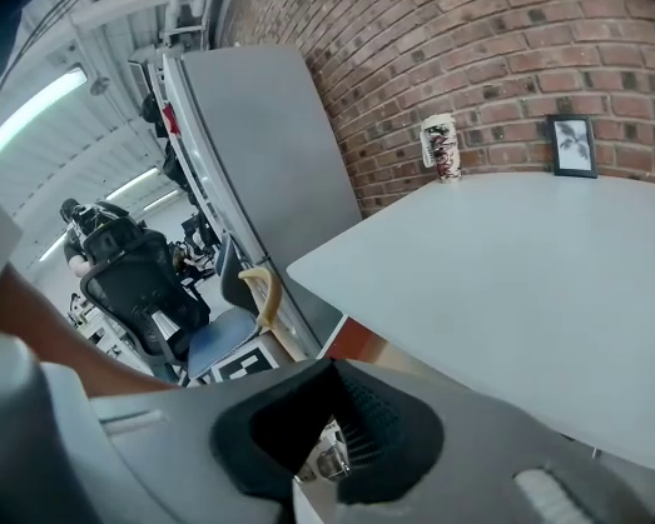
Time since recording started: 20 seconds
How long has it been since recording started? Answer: 20 seconds
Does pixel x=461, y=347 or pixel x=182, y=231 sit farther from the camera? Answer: pixel x=182, y=231
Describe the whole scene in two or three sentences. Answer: A grey gripper is in the foreground, beside a white table that holds a patterned container and a small black picture frame against a brick wall. To the left are a tall grey cabinet or fridge and some chairs, with a person in the background. The view is tilted, and long bright lights hang from the white ceiling.
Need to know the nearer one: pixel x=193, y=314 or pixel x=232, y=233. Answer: pixel x=232, y=233
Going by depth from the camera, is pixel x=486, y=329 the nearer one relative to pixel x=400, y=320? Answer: yep
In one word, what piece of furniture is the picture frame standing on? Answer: Table
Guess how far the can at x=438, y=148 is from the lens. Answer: 42.3 cm
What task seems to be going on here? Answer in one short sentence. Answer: A gripper is being moved near a table, perhaps to handle something on it.
